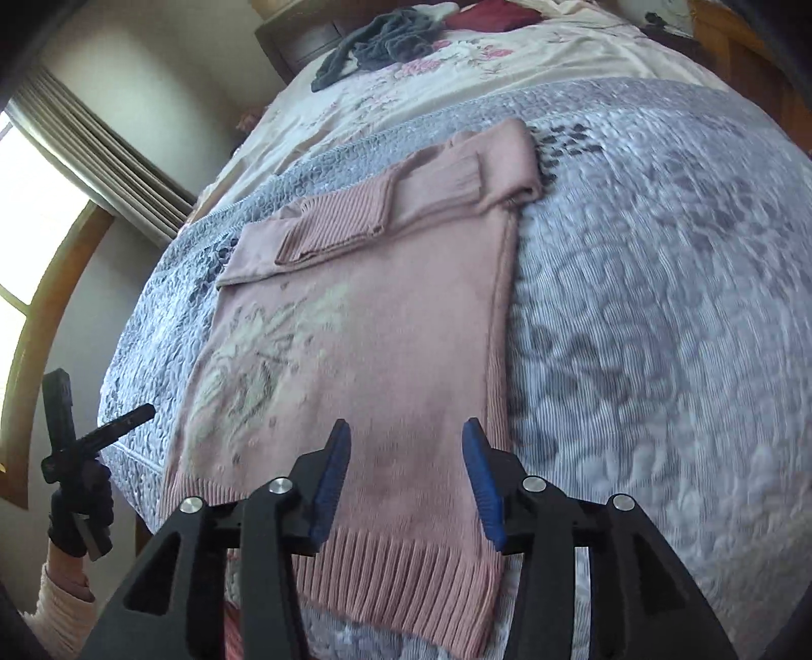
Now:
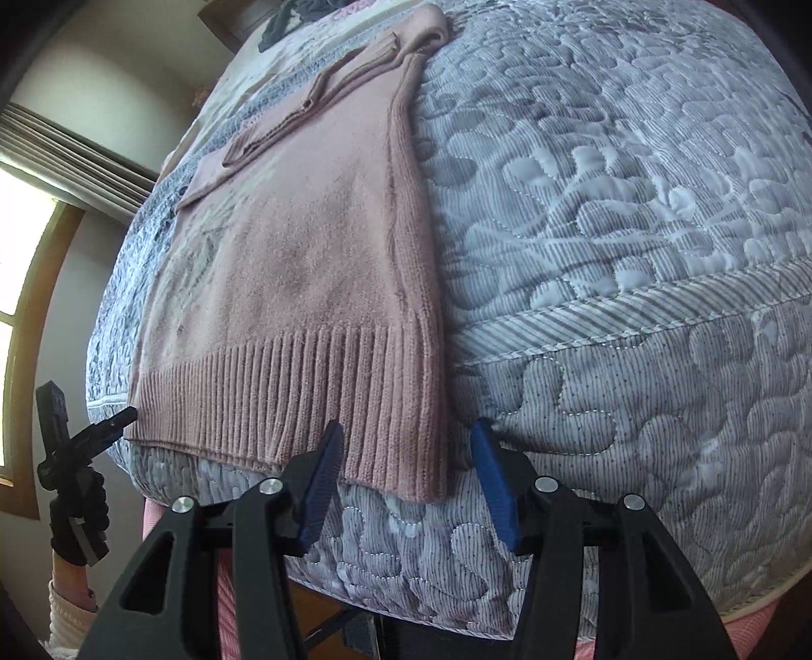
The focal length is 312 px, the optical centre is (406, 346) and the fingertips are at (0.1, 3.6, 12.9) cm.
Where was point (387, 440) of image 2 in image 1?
[448, 627]
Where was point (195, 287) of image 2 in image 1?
[251, 417]
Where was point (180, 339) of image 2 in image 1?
[237, 469]
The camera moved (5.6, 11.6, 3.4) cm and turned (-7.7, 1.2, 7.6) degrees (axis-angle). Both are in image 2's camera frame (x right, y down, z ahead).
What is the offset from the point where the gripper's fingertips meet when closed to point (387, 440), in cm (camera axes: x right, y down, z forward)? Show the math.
Same point in image 1: (448, 627)
Lens distortion: too large to triangulate
Depth by eye ~ 12.9 cm
Right of the camera = (x - centre x) * depth / focal length = (387 - 406) * 12.9 / 312 = -0.8 cm
Down from the camera = (y - centre y) * depth / focal length = (440 - 346) * 12.9 / 312 = 3.9 cm
From the fingertips = (right, down, depth) - fingertips = (-0.8, 3.9, 12.9) - (0.1, 3.6, 12.9) = (-0.9, 0.3, 0.0) cm
Would the fingertips close on that exact spot? yes
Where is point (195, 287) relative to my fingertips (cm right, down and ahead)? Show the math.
Same point in image 1: (251, 417)
Lens distortion: too large to triangulate
Depth by eye ~ 26.1 cm
Right of the camera ~ -21.4 cm
Down from the camera ~ -6.0 cm
From the fingertips = (right, down, depth) - fingertips = (-21.4, -6.0, 26.1) - (0.1, 3.6, 12.9) = (-21.5, -9.6, 13.2) cm
Would the fingertips close on that exact spot? no
